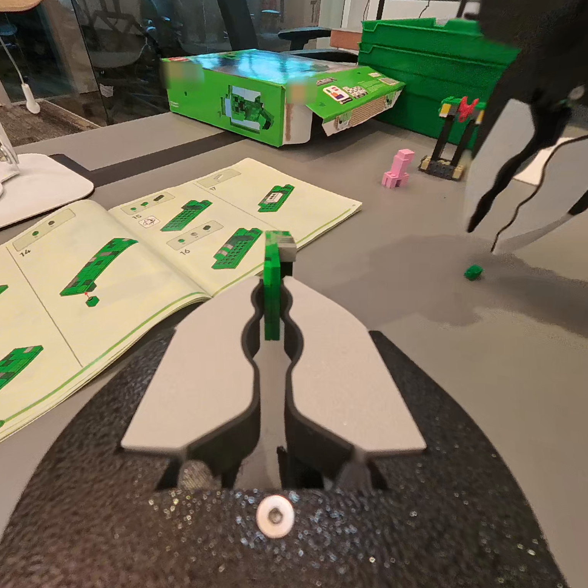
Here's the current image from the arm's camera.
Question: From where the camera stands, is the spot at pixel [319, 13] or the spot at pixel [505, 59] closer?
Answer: The spot at pixel [505, 59].

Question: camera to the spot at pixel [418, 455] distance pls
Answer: Around 64mm.

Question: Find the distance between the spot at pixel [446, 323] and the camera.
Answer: Around 233mm.

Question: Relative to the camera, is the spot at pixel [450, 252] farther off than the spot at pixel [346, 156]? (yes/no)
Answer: No.

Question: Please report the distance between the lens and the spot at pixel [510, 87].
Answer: Around 207mm.

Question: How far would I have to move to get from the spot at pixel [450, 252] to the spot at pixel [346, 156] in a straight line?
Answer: Around 230mm.

